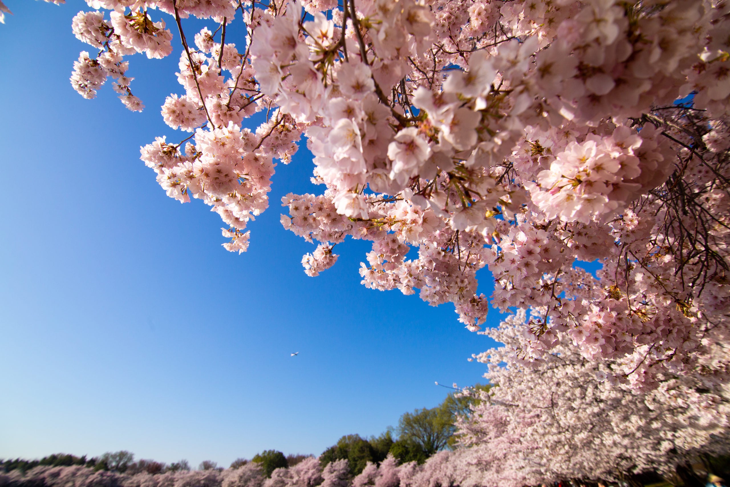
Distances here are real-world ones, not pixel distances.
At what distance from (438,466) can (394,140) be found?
25.6 metres

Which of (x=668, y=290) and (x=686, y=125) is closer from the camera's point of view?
(x=686, y=125)

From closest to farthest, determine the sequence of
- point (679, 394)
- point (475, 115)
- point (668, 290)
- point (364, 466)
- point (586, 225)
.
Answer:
point (475, 115) → point (586, 225) → point (668, 290) → point (679, 394) → point (364, 466)

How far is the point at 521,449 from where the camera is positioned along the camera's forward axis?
12523 mm

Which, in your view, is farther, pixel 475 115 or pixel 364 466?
pixel 364 466

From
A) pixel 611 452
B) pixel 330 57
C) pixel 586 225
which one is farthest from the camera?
pixel 611 452

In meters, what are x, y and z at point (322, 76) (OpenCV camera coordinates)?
(-0.16, -0.62, 1.01)

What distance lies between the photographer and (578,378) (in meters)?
9.48

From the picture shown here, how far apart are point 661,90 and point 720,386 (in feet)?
31.5

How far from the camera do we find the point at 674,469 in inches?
450

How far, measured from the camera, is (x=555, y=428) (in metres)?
10.4

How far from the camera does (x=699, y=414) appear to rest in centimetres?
716

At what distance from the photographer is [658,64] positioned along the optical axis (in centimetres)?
84

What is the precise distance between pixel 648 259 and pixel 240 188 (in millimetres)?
4634

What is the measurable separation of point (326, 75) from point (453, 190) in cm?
93

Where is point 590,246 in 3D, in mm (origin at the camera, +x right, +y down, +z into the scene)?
(2073, 31, 2479)

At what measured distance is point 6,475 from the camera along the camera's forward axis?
56.0 ft

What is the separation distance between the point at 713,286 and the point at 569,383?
8.74m

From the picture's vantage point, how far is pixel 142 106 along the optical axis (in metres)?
4.26

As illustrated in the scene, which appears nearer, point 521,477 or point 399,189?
point 399,189

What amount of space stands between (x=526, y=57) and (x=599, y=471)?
18.5 m

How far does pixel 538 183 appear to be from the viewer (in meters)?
1.66

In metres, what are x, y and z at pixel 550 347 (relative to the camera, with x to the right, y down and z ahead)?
(2.07, 1.16, 3.03)
